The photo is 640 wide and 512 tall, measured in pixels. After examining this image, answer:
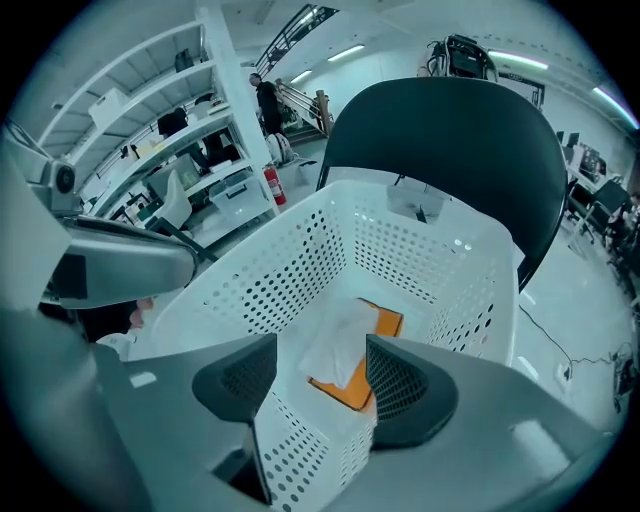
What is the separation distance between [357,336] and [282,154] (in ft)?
7.394

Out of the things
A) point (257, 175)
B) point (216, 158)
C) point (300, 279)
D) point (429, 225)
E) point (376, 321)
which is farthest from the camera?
point (216, 158)

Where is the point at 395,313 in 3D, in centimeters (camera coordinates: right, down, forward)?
(11.7, 8.1, 21.3)

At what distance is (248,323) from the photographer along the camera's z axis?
21.7cm

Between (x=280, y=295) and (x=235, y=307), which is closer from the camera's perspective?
(x=235, y=307)

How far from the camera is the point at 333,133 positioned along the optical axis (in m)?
0.284

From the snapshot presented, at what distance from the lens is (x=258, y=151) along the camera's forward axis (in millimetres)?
1239

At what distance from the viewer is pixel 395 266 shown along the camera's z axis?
0.268 m

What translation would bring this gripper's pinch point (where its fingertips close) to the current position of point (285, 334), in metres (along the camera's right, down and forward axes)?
(-0.063, 0.095, 0.177)

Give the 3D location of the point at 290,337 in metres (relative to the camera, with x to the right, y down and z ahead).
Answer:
(-0.059, 0.151, 0.278)

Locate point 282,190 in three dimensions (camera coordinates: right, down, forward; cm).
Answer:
(-41.1, -77.2, 154.0)

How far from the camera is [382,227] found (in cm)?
23.8

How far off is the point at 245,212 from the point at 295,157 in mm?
1265

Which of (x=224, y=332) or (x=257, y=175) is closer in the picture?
(x=224, y=332)

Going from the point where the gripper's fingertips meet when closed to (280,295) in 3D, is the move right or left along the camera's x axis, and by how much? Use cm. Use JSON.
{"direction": "left", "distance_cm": 5.9}

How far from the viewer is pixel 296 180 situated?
1.867m

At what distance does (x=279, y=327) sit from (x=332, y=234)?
0.206 meters

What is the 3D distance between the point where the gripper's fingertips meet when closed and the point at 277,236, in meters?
0.135

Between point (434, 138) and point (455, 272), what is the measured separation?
0.195 m

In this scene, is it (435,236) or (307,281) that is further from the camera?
(307,281)

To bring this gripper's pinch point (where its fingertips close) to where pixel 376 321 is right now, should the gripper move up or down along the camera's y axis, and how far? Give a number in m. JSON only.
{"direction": "down", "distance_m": 0.038}

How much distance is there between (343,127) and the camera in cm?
26.0

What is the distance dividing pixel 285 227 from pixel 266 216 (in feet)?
4.817

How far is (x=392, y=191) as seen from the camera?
0.191 m

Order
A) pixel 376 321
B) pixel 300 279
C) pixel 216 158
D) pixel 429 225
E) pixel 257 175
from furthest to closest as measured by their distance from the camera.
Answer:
pixel 216 158 → pixel 257 175 → pixel 300 279 → pixel 376 321 → pixel 429 225

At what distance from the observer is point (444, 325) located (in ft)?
0.559
